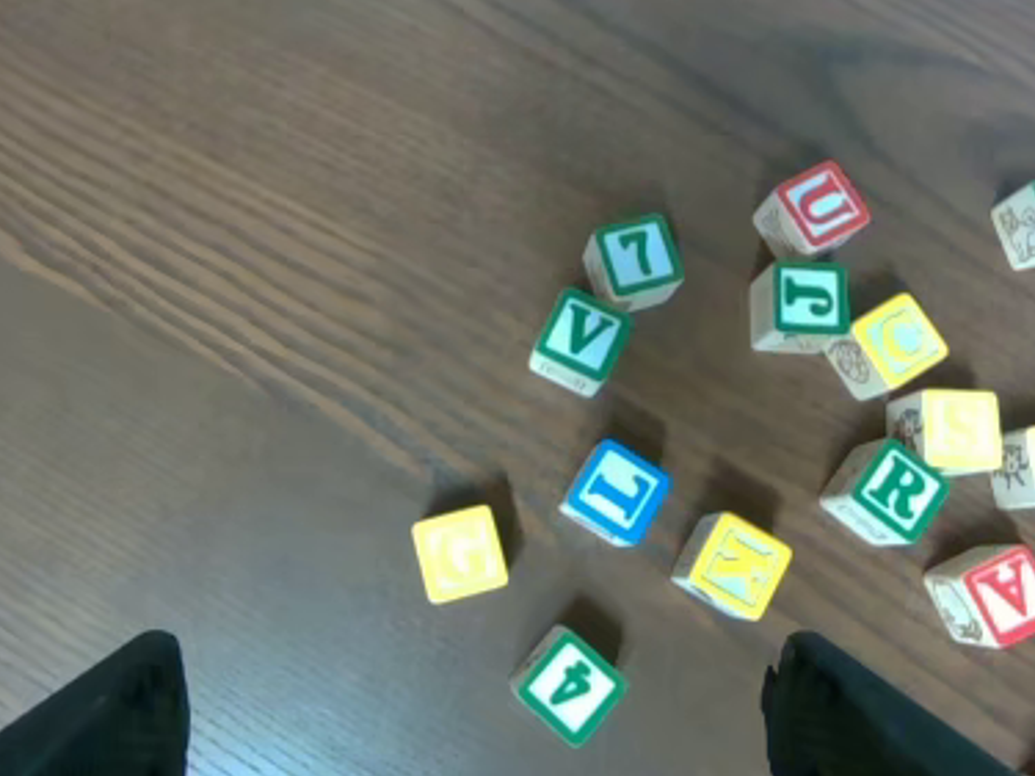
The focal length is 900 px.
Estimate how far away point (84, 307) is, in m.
0.38
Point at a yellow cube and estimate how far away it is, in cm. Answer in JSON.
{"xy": [459, 559], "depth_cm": 33.0}
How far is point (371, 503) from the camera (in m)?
0.36
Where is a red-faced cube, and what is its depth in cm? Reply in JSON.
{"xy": [989, 586], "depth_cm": 33.2}
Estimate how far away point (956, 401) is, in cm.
34.6
